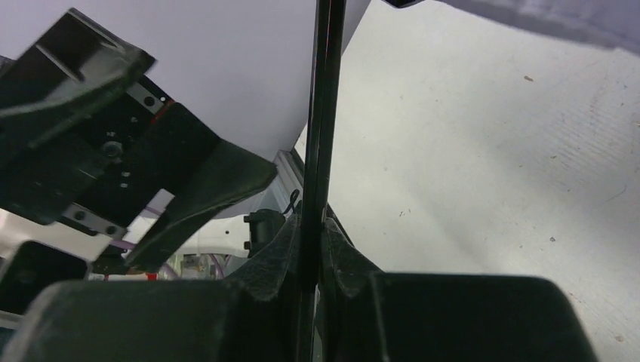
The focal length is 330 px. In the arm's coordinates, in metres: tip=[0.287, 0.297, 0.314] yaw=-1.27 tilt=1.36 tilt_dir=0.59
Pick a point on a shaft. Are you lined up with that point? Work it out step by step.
Shaft: pixel (321, 113)
Spot straight below the gripper: (563, 260)
Error right in the picture ~ 0.046 m (measured in the arm's xy plane; from this camera angle, the point appears left of the landing spot)
Error up in the picture ~ 0.023 m
Picture right, in the arm's axes = (cos(yaw), sin(yaw)) = (cos(-1.27), sin(-1.27)) = (0.296, -0.955)
Picture up, in the arm's axes = (-sin(yaw), cos(yaw)) = (0.955, 0.296)
Move = error right * picture right + error up * picture up = 0.046 * (0.296, -0.955) + 0.023 * (0.955, 0.296) = (0.036, -0.037) m
New position = tip + move = (0.287, 0.297) + (0.036, -0.037) = (0.323, 0.260) m
Length of the move = sqrt(0.036**2 + (-0.037)**2) = 0.052 m
Lined up (within 0.02 m)? 0.052 >= 0.02, so no
